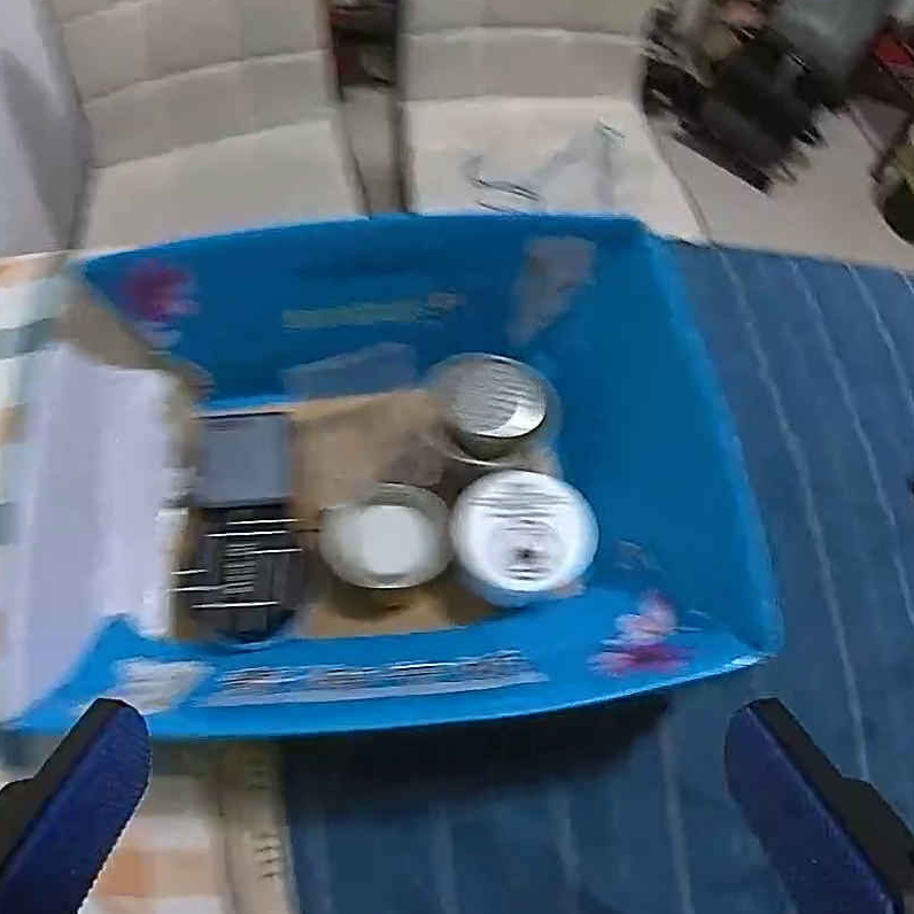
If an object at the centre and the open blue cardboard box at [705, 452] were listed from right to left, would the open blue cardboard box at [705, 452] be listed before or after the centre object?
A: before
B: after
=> A
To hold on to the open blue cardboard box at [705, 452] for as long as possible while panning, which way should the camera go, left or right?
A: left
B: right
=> B
